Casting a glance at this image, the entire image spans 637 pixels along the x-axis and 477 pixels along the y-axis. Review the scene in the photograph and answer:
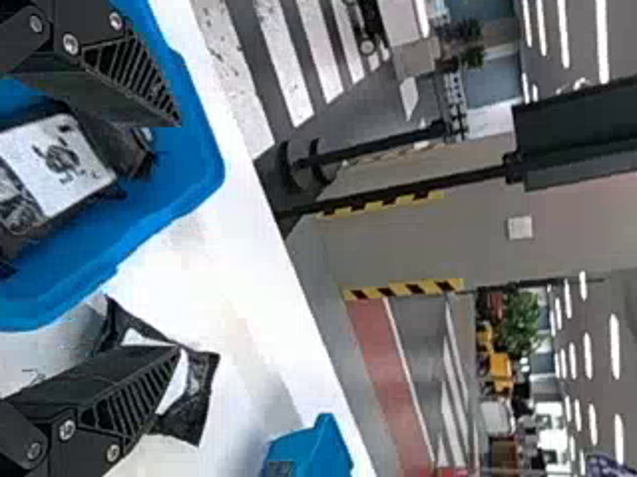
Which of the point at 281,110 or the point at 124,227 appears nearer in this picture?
the point at 124,227

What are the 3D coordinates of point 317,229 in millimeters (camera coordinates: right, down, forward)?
(-4, -56, 2682)

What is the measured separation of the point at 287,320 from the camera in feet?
2.080

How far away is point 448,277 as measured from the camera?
102.46 inches

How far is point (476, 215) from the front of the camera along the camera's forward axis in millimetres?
2378

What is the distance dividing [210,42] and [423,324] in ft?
13.377

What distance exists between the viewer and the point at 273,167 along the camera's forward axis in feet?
7.609

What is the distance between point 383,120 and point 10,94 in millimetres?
4923

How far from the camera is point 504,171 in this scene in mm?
1510

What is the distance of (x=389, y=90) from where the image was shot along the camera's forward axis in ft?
18.153

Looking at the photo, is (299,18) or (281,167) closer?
(281,167)

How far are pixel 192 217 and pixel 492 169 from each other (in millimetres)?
1314

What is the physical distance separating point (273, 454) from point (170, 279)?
25.2 centimetres

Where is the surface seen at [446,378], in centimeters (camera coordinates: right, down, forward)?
(182.6, 199.7, 605.4)

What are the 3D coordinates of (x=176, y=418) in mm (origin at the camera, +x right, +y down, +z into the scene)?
(-124, 158, 379)

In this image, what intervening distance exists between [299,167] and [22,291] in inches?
93.20

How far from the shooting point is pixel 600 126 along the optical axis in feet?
4.616

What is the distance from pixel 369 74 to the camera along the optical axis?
457.6cm

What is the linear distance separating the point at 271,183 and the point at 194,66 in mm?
1757

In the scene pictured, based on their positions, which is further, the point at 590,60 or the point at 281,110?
the point at 590,60

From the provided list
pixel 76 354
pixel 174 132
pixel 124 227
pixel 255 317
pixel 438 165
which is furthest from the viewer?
pixel 438 165

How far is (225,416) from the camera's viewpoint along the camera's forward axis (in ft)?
1.572

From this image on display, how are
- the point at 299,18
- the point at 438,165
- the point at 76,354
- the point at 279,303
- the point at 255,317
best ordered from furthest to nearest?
the point at 299,18 > the point at 438,165 > the point at 279,303 > the point at 255,317 > the point at 76,354
